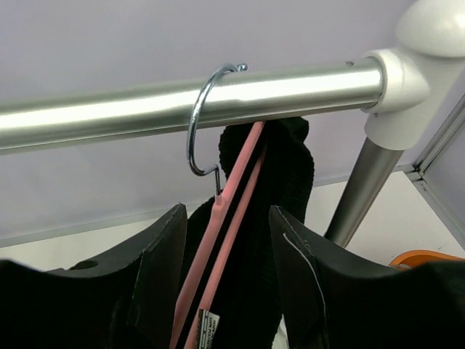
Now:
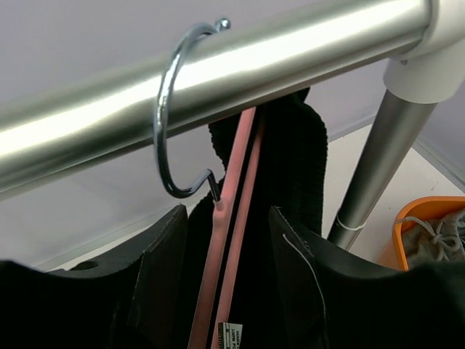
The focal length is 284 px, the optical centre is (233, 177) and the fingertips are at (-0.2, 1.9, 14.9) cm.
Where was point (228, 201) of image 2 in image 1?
[226, 200]
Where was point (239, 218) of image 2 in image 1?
[235, 219]
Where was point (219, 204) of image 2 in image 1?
[219, 199]
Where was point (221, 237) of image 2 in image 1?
[215, 227]
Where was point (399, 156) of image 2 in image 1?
[373, 191]
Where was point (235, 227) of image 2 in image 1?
[230, 225]
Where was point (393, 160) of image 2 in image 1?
[368, 193]
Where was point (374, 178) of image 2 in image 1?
[354, 207]
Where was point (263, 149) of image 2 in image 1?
[263, 168]
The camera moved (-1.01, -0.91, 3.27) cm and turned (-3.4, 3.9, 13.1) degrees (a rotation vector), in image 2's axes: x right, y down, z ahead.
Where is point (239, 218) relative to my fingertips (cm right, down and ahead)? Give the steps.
In image 1: (235, 219)
Lens distortion: small
Corrected for the turn = (235, 219) rotated by (3.4, -3.9, -13.1) degrees = (223, 203)
Disparity in x = 223 - 239 = -16 px
Pixels from centre = 223 - 233 = -10 px
Depth = (focal length * move right - pixels from centre * move ahead) / disparity = (284 * (-1.01) - (-10) * 3.27) / (-16) = (-286.84 - (-32.7)) / (-16) = -254.14 / (-16) = 15.9 cm
Right of the camera = (x - centre x) * depth / focal length = (239 - 233) * 15.9 / 284 = 0.3 cm
Down from the camera = (y - centre y) * depth / focal length = (218 - 177) * 15.9 / 284 = 2.3 cm
From the fingertips = (right, down, depth) - fingertips = (0.3, 2.3, 15.9) - (-0.2, 1.9, 14.9) = (0.5, 0.4, 1.0) cm
Between the fingers? yes
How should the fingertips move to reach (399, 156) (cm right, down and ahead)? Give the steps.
In image 1: (373, 191)
Lens distortion: small
Corrected for the turn = (373, 191) rotated by (3.4, -3.9, -13.1) degrees = (348, 145)
Disparity in x = 348 - 399 = -51 px
Pixels from centre = 348 - 233 = 115 px
Depth = (focal length * move right - pixels from centre * move ahead) / disparity = (284 * (-1.01) - 115 * 3.27) / (-51) = (-286.84 - 376.05) / (-51) = -662.89 / (-51) = 13.0 cm
Right of the camera = (x - centre x) * depth / focal length = (399 - 233) * 13.0 / 284 = 7.6 cm
Down from the camera = (y - centre y) * depth / focal length = (156 - 177) * 13.0 / 284 = -1.0 cm
From the fingertips = (right, down, depth) - fingertips = (7.6, -1.0, 13.0) - (-0.2, 1.9, 14.9) = (7.8, -2.9, -1.9) cm
Between the fingers? no
